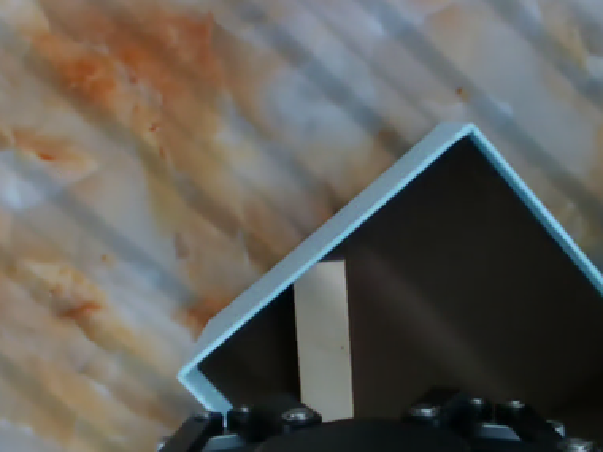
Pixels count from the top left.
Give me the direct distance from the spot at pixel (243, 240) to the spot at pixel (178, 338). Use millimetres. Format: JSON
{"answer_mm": 56}
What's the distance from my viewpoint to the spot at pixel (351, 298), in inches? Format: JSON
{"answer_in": 13.2}
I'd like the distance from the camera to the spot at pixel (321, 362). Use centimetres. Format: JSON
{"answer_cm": 32.7}
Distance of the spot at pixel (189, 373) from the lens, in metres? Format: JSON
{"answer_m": 0.292}
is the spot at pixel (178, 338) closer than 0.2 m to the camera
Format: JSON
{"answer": false}
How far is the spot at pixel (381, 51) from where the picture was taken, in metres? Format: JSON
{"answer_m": 0.322}
